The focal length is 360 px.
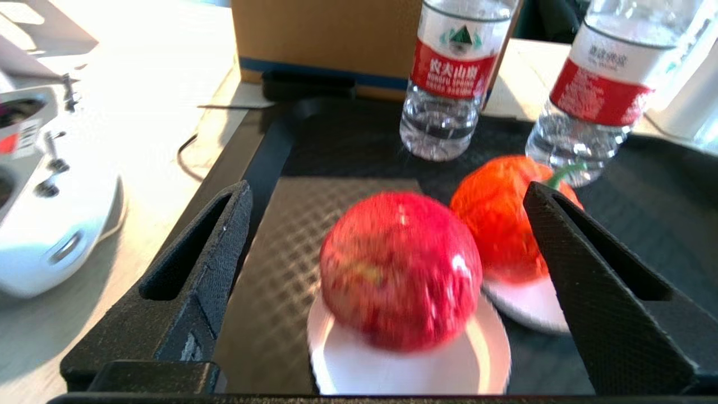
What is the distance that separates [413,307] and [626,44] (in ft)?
0.74

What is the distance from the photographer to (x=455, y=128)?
0.986ft

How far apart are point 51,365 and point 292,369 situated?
0.398 ft

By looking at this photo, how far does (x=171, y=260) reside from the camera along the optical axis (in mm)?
85

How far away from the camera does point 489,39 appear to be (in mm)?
248

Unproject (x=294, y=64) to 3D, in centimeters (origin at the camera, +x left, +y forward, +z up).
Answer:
(6.9, 38.7, 14.7)

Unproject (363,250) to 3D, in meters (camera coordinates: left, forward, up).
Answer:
(-0.002, 0.150, -0.020)

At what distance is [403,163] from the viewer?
31.7cm

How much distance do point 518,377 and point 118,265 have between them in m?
0.24

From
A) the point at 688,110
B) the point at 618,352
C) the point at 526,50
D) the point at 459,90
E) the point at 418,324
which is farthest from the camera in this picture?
the point at 526,50

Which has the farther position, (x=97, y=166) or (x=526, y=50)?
(x=526, y=50)

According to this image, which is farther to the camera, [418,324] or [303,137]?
[303,137]

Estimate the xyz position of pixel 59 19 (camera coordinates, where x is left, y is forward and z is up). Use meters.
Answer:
(0.349, 0.422, 0.214)

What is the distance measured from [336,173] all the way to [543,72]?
367 millimetres

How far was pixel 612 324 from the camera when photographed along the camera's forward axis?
7.8 cm

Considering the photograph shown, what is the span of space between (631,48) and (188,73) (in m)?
0.42

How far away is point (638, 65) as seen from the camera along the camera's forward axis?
23.4 cm

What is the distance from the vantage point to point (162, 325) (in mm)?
68

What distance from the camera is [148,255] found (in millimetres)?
235

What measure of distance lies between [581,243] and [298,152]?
257 mm

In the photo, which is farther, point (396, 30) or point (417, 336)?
point (396, 30)

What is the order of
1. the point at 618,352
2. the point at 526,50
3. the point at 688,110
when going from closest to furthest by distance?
the point at 618,352, the point at 688,110, the point at 526,50

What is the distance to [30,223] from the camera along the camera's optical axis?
178 millimetres
